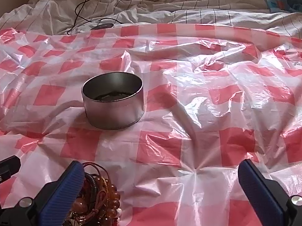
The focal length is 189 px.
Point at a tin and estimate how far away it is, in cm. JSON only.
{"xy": [113, 101], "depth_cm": 24.9}
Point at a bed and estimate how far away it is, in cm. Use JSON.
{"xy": [191, 15], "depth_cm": 64.3}
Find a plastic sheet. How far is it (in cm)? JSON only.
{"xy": [221, 150], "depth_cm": 22.8}
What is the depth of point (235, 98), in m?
0.289
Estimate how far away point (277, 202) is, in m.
0.065
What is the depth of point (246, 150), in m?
0.231
